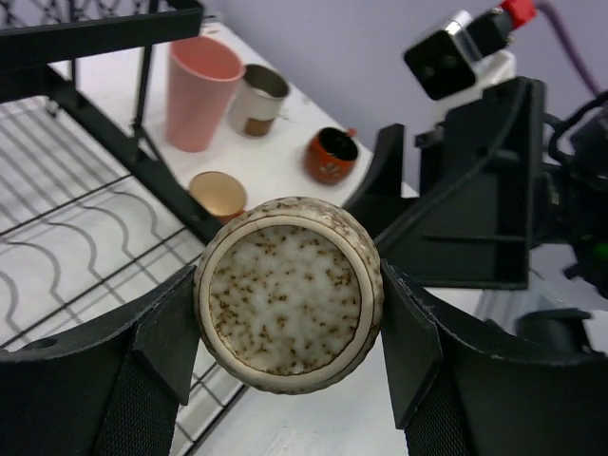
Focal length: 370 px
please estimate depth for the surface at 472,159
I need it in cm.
~17.1 cm.
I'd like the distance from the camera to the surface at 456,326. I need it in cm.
~8.4 cm.
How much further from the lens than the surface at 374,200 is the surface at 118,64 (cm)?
~31.0 cm.
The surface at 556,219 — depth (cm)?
~21.1 cm.
